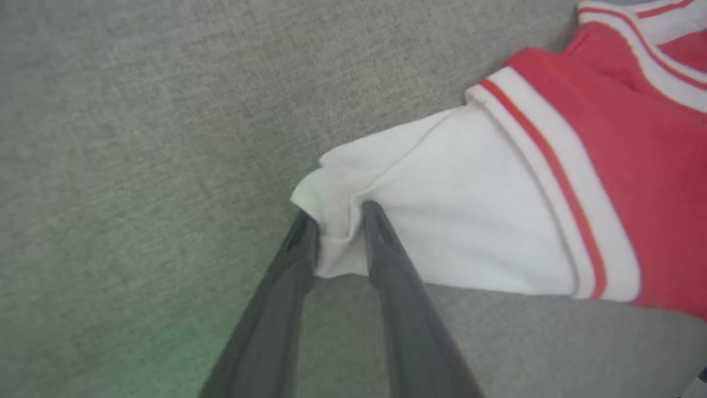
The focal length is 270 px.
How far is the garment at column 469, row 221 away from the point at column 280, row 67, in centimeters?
8.3
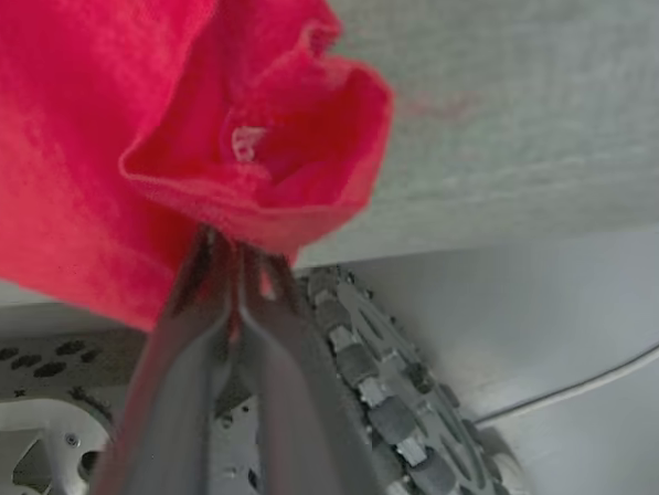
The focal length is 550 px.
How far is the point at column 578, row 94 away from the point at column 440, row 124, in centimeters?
2.8
